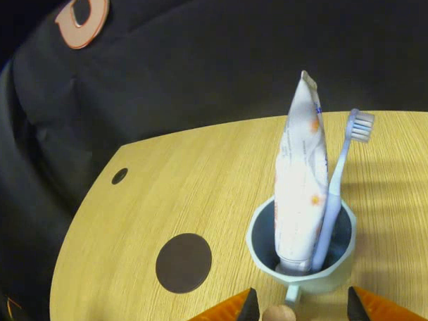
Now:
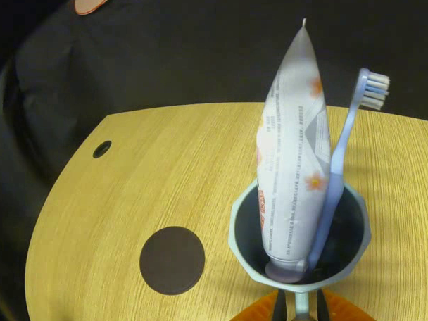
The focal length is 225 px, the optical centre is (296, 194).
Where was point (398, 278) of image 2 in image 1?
[396, 262]
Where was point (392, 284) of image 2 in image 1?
[391, 269]
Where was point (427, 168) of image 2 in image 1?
[417, 155]
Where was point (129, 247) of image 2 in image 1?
[147, 255]
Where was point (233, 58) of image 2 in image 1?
[222, 81]
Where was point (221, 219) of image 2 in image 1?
[225, 223]
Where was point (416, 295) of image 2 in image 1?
[419, 278]
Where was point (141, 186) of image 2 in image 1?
[156, 203]
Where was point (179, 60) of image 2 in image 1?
[176, 89]
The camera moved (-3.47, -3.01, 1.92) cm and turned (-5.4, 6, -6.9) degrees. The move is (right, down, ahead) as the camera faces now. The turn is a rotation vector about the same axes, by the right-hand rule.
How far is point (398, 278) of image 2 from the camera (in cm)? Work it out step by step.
Match in image 1: (396, 262)
Lens distortion: too large to triangulate
Depth by eye ≈ 20.8 cm
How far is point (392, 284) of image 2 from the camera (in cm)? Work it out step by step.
Match in image 1: (391, 269)
Lens distortion: too large to triangulate
Depth by eye ≈ 20.5 cm
